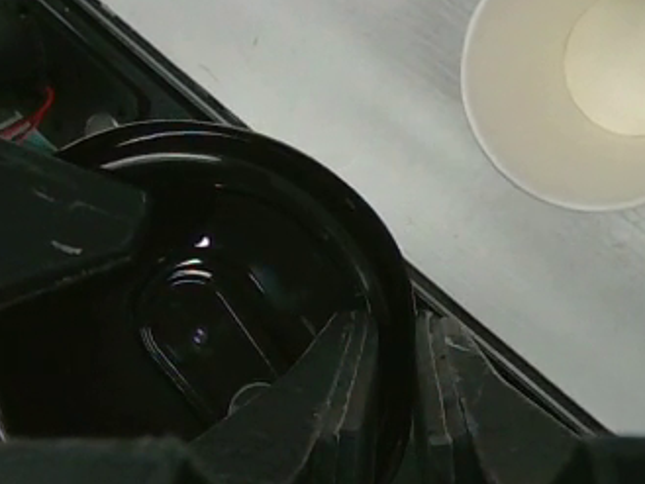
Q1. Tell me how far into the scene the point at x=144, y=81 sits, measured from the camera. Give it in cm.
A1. 45.7 centimeters.

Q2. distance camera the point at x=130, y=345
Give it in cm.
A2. 16.9 centimeters.

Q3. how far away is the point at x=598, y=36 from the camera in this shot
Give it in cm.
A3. 31.3 centimeters.

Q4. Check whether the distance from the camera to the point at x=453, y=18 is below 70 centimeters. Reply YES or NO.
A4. YES.

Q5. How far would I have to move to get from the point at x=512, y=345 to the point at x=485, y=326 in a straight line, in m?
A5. 0.016 meters.

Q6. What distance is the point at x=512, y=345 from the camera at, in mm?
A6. 374 millimeters.

